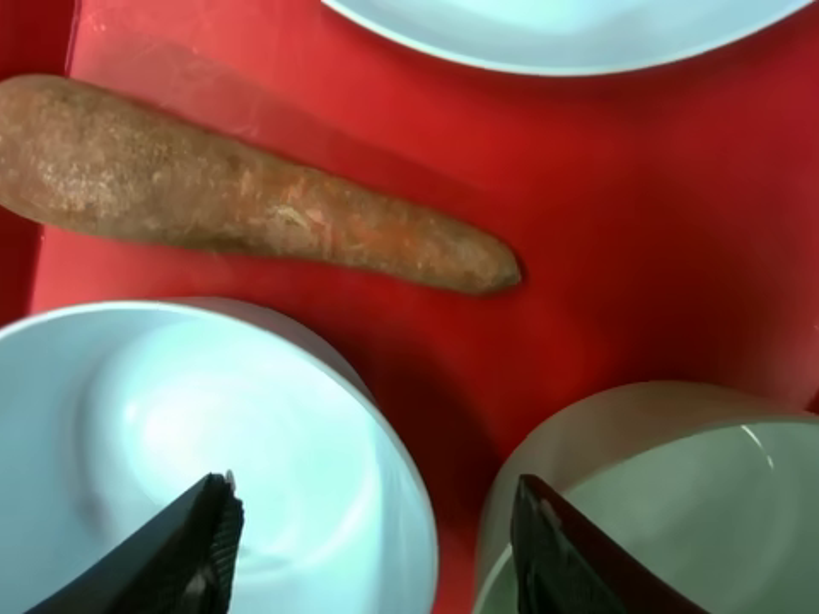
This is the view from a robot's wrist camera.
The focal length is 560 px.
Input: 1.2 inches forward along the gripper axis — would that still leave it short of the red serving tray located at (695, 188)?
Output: yes
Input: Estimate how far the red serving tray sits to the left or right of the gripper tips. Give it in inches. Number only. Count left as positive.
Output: -3.3
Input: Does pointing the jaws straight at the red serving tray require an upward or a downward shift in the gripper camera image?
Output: up
